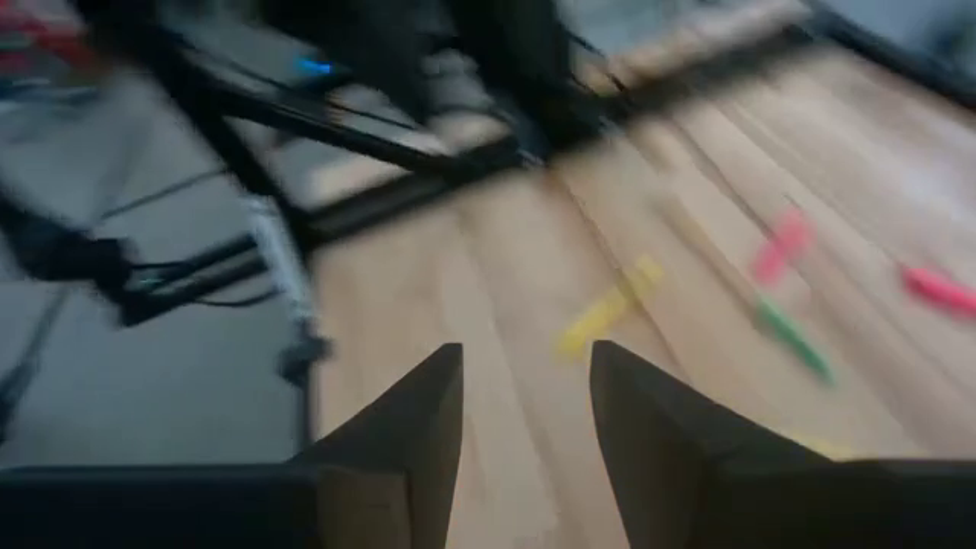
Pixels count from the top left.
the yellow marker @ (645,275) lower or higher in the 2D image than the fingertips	higher
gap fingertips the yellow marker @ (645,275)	404 mm
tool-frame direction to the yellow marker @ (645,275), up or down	down
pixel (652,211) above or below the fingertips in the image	above
